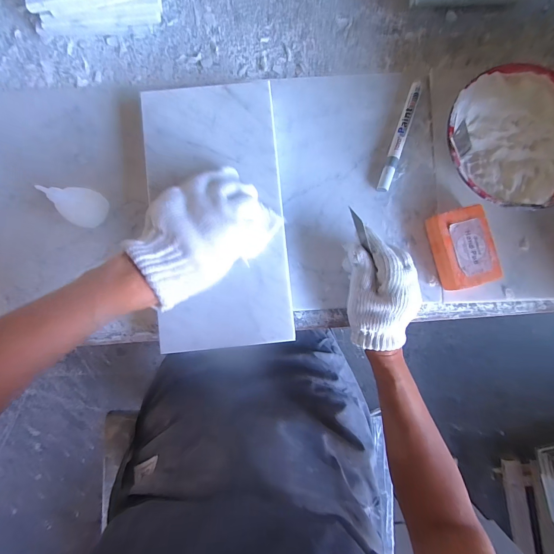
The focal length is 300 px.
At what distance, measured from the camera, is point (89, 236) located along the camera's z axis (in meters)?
0.386

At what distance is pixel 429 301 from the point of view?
15.09 inches

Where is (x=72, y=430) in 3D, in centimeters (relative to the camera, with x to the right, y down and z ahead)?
(-81.5, 61.0, 118.2)

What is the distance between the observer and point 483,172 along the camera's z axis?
1.132ft

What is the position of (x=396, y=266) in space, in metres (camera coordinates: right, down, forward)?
(0.123, -0.011, 0.306)

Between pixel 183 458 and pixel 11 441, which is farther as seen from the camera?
pixel 11 441

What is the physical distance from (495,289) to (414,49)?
33.8 centimetres

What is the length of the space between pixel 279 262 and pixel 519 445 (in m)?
1.276

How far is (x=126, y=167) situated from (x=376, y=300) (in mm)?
359

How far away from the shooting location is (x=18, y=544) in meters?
1.144

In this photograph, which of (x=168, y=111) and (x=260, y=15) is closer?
(x=168, y=111)

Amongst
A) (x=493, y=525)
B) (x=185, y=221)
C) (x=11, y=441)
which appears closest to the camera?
(x=185, y=221)

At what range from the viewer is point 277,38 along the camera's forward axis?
0.405m

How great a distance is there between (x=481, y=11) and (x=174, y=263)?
1.780 feet

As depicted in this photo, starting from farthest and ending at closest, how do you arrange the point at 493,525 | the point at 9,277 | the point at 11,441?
the point at 11,441
the point at 493,525
the point at 9,277

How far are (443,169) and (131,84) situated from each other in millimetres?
429

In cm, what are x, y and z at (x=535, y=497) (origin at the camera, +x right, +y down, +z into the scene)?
(90.5, 77.3, 103.8)

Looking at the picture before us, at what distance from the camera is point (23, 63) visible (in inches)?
15.83

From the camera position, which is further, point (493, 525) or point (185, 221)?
point (493, 525)

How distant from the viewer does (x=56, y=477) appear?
1.171m

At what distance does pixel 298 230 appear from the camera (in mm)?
376

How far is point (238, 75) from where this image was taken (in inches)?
15.81

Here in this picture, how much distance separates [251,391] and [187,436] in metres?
0.096
